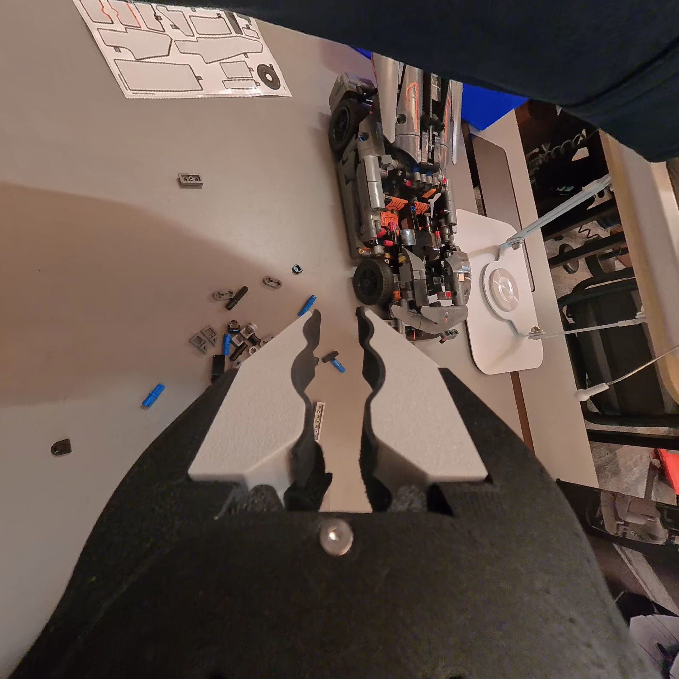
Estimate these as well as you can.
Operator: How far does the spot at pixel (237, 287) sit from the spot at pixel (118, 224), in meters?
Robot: about 0.086 meters
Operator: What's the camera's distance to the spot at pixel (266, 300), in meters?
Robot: about 0.240 meters
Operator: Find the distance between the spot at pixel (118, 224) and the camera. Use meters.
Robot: about 0.197 meters
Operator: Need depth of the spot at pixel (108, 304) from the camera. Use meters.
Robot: about 0.187 meters
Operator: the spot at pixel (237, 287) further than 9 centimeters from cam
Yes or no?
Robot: yes
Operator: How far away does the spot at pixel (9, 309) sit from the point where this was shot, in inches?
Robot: about 6.4 inches
